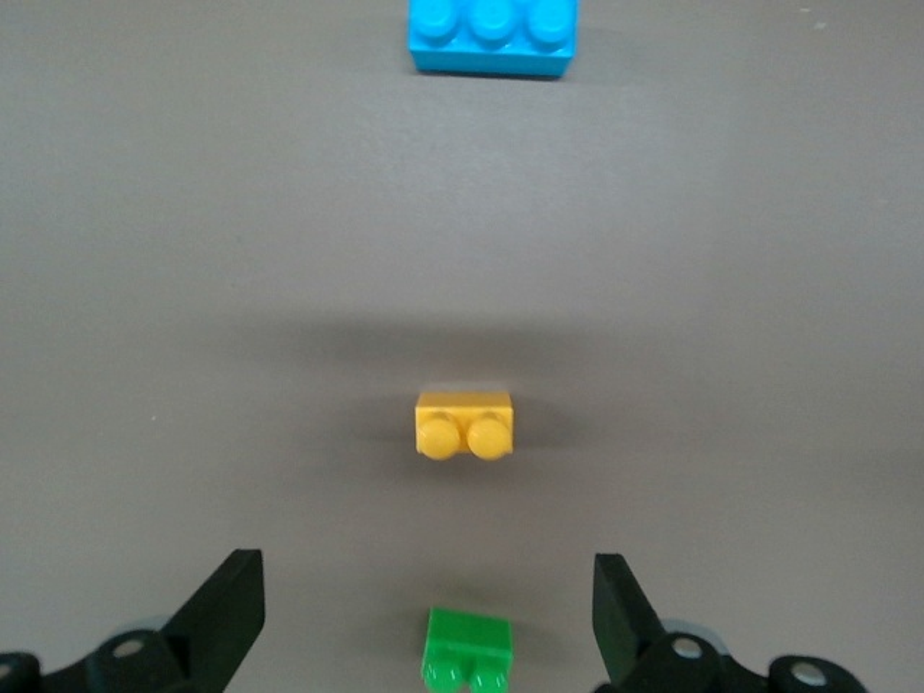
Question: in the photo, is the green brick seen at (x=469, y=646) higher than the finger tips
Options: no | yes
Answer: no

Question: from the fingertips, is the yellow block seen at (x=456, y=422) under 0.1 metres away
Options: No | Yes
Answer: No

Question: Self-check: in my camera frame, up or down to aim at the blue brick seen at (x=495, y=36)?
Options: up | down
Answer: up

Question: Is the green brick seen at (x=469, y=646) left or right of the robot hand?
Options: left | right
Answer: right

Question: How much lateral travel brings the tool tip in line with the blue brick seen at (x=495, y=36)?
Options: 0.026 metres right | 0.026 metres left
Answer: 0.026 metres right

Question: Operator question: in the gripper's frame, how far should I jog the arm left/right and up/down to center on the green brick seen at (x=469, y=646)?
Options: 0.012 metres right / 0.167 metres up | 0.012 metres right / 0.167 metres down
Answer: 0.012 metres right / 0.167 metres down

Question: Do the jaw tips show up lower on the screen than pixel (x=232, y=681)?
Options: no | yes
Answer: no

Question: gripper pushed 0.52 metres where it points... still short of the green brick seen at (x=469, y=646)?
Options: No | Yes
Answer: No

